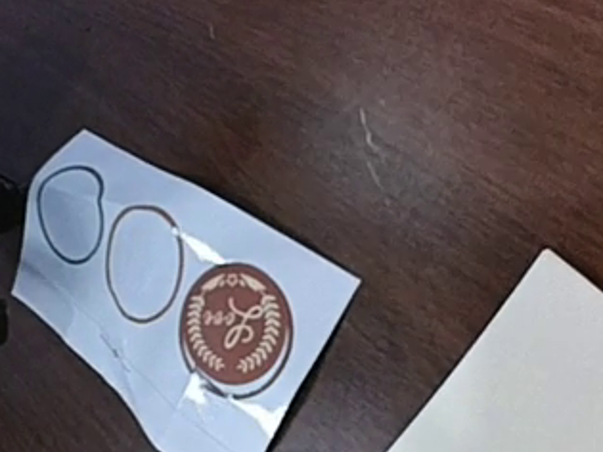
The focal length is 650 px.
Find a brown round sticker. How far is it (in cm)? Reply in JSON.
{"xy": [236, 326], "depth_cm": 16.0}
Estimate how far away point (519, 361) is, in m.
0.117
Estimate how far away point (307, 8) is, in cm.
15.5
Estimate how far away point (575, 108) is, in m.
0.112
